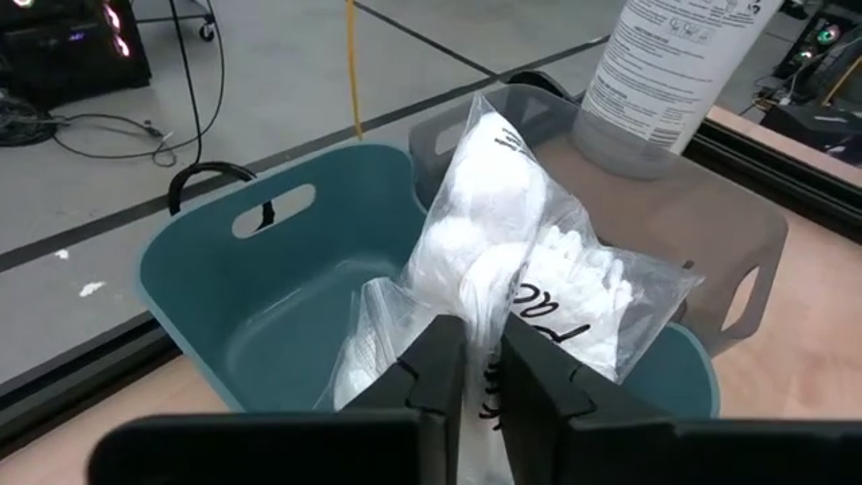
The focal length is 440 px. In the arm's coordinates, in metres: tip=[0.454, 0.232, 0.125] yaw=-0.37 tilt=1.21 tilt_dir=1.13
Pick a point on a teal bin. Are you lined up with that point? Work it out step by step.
Teal bin: at (202, 256)
Going straight down, the gripper lands at: (475, 323)
Error right in the picture ~ -0.102 m
Error up in the picture ~ 0.068 m
Picture right, in the arm's axes = (cos(yaw), sin(yaw)) = (cos(-0.37), sin(-0.37)) = (0.932, -0.362)
Picture up, in the arm's axes = (-sin(yaw), cos(yaw)) = (0.362, 0.932)
Move = error right * picture right + error up * picture up = -0.102 * (0.932, -0.362) + 0.068 * (0.362, 0.932) = (-0.070, 0.100) m
New position = tip + move = (0.454, 0.232) + (-0.070, 0.100) = (0.384, 0.332) m
Distance to move = sqrt((-0.070)**2 + 0.100**2) = 0.122 m
Lined up (within 0.02 m)? 0.122 >= 0.02, so no
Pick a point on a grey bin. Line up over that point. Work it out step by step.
Grey bin: at (729, 231)
Going straight down, the gripper lands at: (475, 323)
Error right in the picture ~ 0.178 m
Error up in the picture ~ 0.133 m
Picture right, in the arm's axes = (cos(yaw), sin(yaw)) = (cos(-0.37), sin(-0.37)) = (0.932, -0.362)
Picture up, in the arm's axes = (-sin(yaw), cos(yaw)) = (0.362, 0.932)
Move = error right * picture right + error up * picture up = 0.178 * (0.932, -0.362) + 0.133 * (0.362, 0.932) = (0.214, 0.060) m
New position = tip + move = (0.454, 0.232) + (0.214, 0.060) = (0.668, 0.292) m
Distance to move = sqrt(0.214**2 + 0.060**2) = 0.222 m
Lined up already (within 0.02 m)? 0.222 >= 0.02, so no
